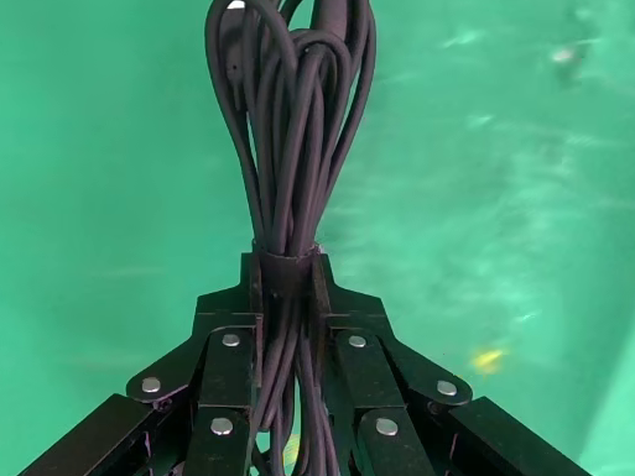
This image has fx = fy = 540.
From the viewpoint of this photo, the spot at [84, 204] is 23.7 centimeters away.
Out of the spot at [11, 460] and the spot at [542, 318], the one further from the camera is the spot at [11, 460].
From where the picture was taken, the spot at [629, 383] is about 23.2 centimeters away.
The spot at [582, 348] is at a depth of 23.0 centimeters.
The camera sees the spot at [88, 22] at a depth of 22.2 centimeters.
